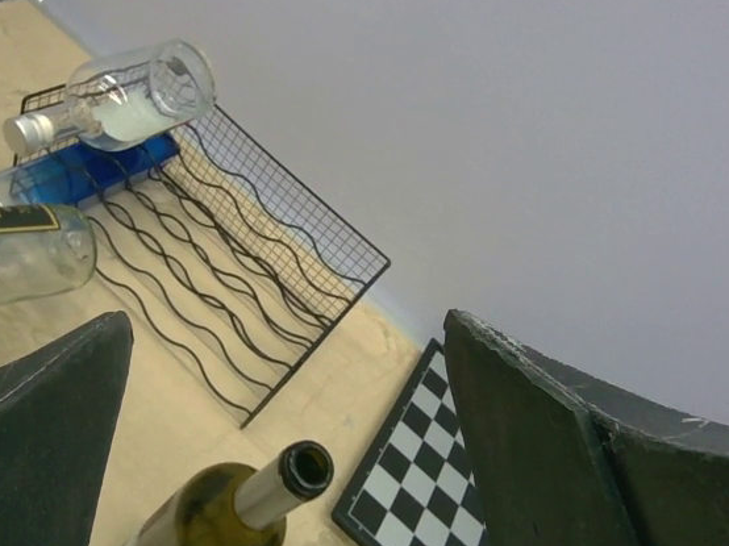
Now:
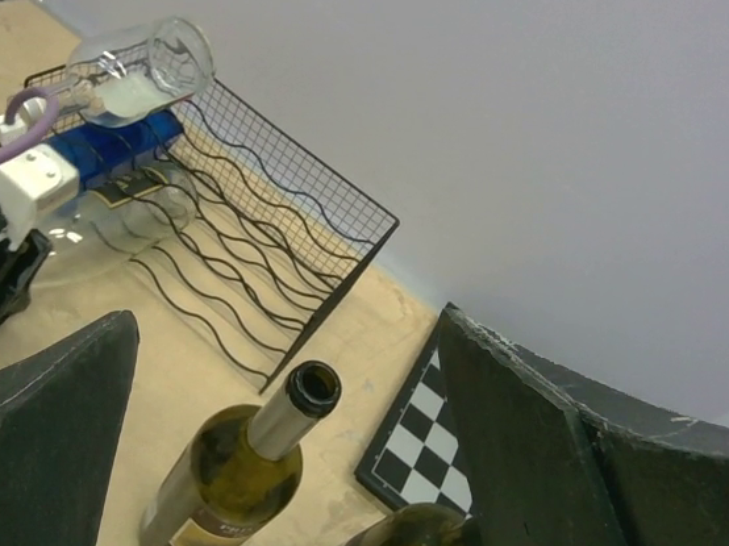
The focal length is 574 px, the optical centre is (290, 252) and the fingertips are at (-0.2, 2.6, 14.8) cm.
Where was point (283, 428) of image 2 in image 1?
[272, 503]
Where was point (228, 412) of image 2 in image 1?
[213, 469]
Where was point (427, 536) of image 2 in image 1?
out of view
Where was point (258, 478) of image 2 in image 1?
[242, 544]
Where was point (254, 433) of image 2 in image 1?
[241, 503]
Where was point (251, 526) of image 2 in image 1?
out of view
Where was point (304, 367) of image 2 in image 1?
[299, 447]
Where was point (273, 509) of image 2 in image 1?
out of view
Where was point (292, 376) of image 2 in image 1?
[286, 455]
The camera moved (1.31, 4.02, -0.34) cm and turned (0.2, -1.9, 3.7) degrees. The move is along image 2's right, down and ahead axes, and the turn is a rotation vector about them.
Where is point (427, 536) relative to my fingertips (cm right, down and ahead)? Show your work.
In image 1: out of view, so can't triangulate
Estimated depth ≈ 35.2 cm
Right of the camera ≈ 8.4 cm
Down from the camera ≈ 17.6 cm
Offset = (right, down, depth) − fingertips = (8.4, 17.6, 35.2) − (-0.2, 2.6, 14.8) = (8.6, 15.0, 20.4) cm
Between the fingers? no
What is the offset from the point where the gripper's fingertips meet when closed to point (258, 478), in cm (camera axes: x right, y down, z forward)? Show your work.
In image 1: (242, 544)
Lens distortion: small
With the camera's turn undone = (242, 544) rotated by (-0.2, 1.9, -3.7) degrees = (280, 548)
Parallax in y = 548 − 478 = 70 px
Pixels from centre = 548 − 252 = 296 px
Depth = (focal length × move down − pixels from centre × move ahead) / parallax = (574 × 4.02 − 296 × (-0.34)) / 70 = (2307.48 − (-100.64)) / 70 = 2408.12 / 70 = 34.4 cm
Right of the camera = (x − centre x) × depth / focal length = (258 − 290) × 34.4 / 574 = -1.9 cm
Down from the camera = (y − centre y) × depth / focal length = (478 − 252) × 34.4 / 574 = 13.5 cm
Offset = (right, down, depth) − fingertips = (-1.9, 13.5, 34.4) − (-0.2, 2.6, 14.8) = (-1.7, 10.9, 19.6) cm
Between the fingers? no
